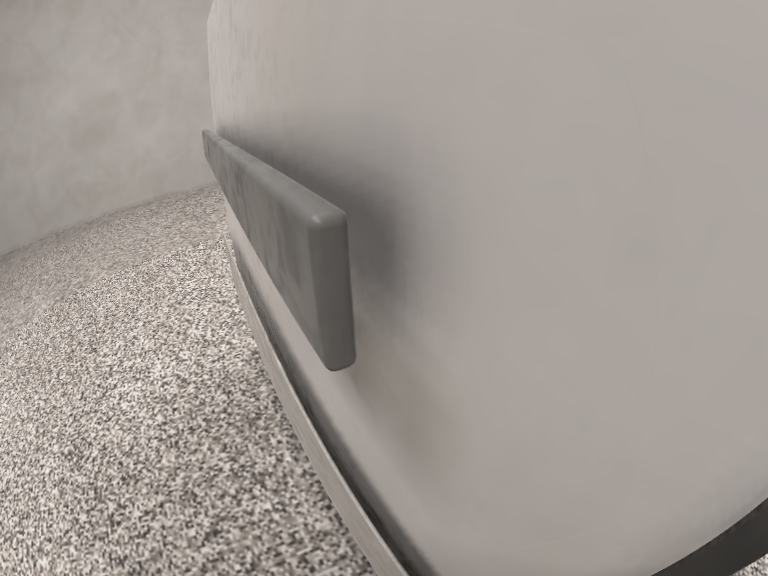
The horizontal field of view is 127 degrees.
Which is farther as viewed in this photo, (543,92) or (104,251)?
(104,251)

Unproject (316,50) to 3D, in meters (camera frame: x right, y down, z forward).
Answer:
(-0.037, -0.128, 0.155)

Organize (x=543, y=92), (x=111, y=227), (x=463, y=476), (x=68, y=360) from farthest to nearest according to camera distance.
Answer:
(x=111, y=227)
(x=68, y=360)
(x=463, y=476)
(x=543, y=92)

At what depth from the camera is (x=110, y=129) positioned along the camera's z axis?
275.7 centimetres

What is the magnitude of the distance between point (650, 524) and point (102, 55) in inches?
183.65

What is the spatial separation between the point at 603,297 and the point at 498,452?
78mm

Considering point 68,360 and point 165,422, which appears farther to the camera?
point 68,360

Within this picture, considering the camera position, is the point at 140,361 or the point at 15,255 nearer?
the point at 140,361

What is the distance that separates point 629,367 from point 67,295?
8.781ft

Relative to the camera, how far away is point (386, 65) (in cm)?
11.0

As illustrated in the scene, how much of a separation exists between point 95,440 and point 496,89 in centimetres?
141.2

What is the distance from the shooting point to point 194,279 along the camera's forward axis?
178.6 cm

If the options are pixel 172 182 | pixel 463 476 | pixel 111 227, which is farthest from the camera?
pixel 172 182

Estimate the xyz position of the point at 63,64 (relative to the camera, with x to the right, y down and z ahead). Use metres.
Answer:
(-3.514, -2.450, 2.041)

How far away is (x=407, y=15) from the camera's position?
0.091m

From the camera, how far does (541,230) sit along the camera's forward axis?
7.9 centimetres

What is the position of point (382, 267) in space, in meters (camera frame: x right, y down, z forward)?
(-0.001, -0.009, 0.159)

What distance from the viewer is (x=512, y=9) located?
61 millimetres

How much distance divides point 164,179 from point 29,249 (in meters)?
1.918

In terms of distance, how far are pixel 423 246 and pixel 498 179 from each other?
4.5 centimetres

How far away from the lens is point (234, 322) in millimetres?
1450

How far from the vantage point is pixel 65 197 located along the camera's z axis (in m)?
2.742

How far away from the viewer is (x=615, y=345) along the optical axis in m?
0.067
